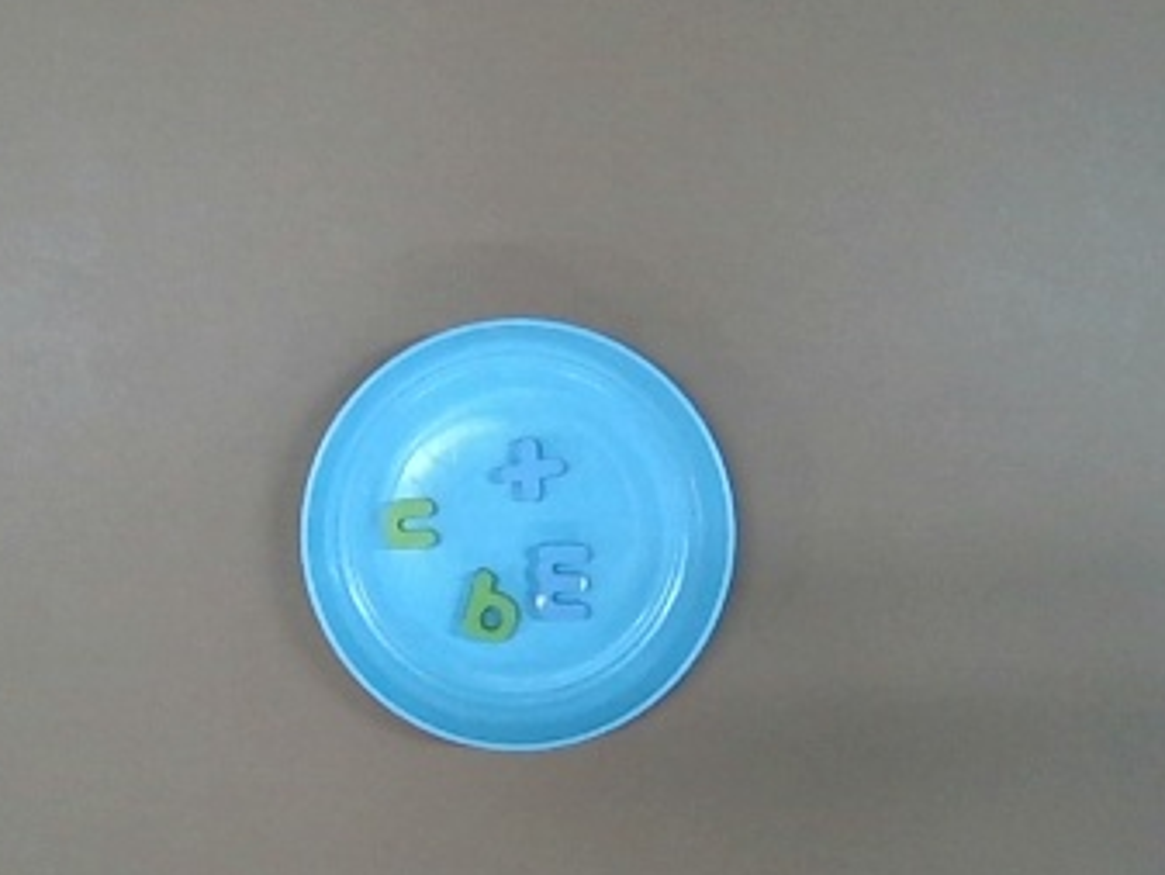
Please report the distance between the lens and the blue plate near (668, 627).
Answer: It's 627 millimeters away.
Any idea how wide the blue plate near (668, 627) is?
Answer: Maybe 199 millimeters.
